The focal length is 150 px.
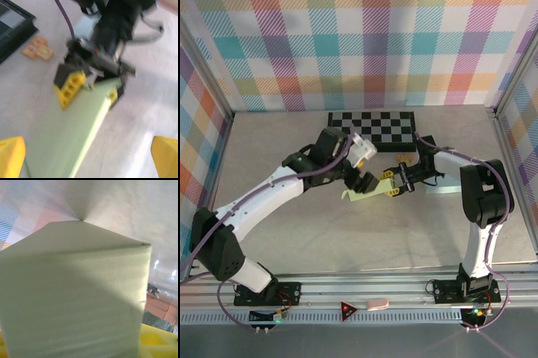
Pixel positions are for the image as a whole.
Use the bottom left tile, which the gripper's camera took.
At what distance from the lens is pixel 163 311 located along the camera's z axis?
79.8 centimetres

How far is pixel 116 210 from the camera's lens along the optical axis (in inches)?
4.68

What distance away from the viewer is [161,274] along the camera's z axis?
25.9 cm

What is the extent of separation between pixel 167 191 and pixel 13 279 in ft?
0.280

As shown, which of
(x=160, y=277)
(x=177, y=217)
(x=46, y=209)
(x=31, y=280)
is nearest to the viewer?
(x=31, y=280)

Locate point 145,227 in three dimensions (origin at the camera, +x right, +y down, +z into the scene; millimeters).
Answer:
(47, -35, 125)

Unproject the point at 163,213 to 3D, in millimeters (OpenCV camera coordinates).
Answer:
(48, -36, 97)

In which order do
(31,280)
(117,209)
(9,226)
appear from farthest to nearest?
(9,226) → (117,209) → (31,280)

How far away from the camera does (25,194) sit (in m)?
0.170

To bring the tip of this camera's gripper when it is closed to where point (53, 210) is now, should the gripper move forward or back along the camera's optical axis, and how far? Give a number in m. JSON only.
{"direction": "forward", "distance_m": 0.090}

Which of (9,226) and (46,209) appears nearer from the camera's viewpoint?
(46,209)

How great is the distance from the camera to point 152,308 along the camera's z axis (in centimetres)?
84.7

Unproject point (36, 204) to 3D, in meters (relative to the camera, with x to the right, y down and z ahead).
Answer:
(-0.069, -0.086, 0.188)

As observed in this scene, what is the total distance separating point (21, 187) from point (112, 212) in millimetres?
109

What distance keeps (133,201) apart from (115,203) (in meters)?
0.015

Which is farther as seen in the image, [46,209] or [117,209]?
[46,209]

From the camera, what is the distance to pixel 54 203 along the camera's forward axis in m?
0.161

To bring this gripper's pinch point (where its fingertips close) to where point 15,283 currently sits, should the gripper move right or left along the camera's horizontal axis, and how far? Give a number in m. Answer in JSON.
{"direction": "left", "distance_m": 0.016}

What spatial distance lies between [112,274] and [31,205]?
0.661 ft

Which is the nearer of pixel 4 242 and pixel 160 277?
pixel 160 277

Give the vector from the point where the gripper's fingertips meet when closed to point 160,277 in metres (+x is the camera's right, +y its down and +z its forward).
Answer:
(0.140, -0.019, 0.191)

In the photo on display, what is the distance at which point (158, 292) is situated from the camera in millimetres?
495

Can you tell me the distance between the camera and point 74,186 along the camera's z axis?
111mm

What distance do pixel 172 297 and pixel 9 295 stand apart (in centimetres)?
52.9

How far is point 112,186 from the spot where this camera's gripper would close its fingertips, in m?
0.090

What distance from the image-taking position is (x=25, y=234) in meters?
0.670
